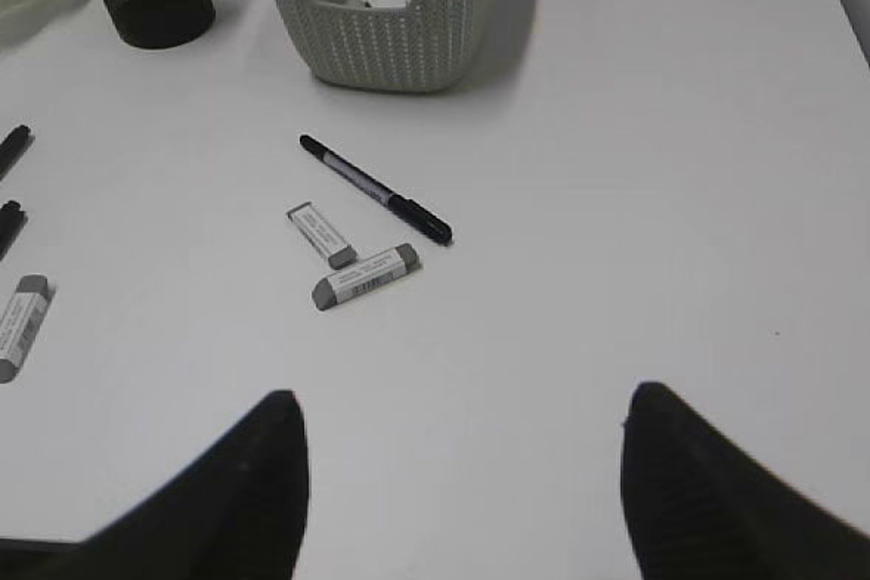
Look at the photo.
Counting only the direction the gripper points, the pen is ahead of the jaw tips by 35.0 cm.
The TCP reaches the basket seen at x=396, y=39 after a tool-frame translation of 4.0 cm left, 2.5 cm up and 41.2 cm forward.
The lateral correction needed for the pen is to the left.
